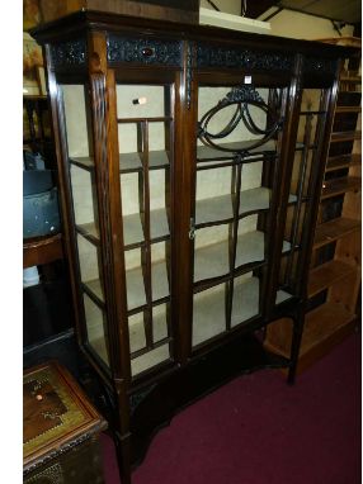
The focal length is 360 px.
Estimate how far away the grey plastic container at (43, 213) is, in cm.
169.3
